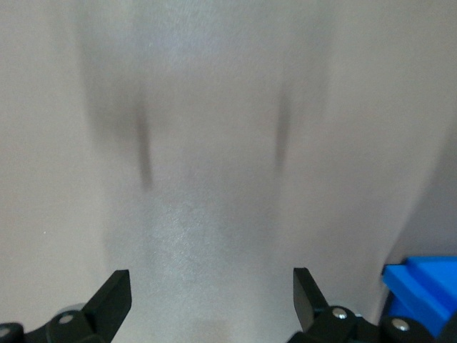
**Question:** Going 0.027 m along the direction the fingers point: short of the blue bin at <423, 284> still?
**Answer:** yep

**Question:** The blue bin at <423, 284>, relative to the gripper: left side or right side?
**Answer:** I'm going with right.

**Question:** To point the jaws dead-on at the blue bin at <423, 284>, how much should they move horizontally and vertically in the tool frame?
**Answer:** Go 0.173 m right and 0.041 m down.

